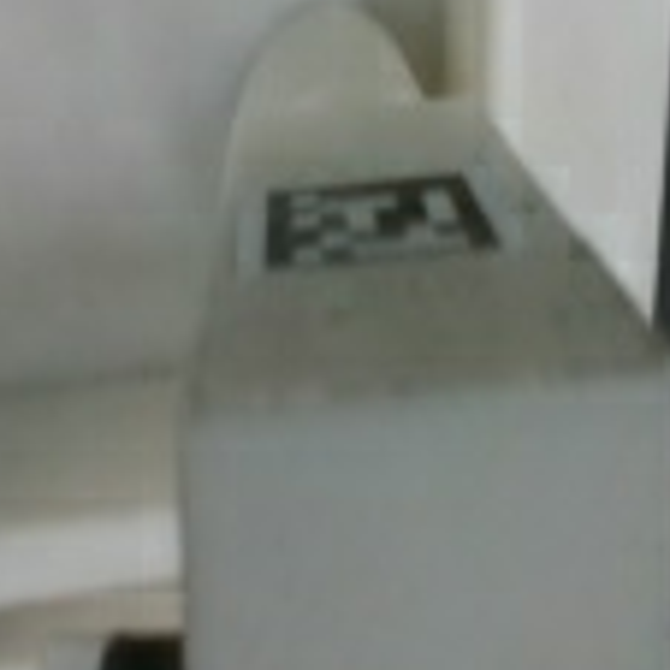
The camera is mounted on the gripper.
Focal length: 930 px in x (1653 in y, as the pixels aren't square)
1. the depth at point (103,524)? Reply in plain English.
About 14.0 cm.
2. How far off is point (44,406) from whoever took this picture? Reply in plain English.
Point (44,406) sits about 15.6 cm away.
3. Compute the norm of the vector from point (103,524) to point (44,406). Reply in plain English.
About 2.3 cm, straight-line.
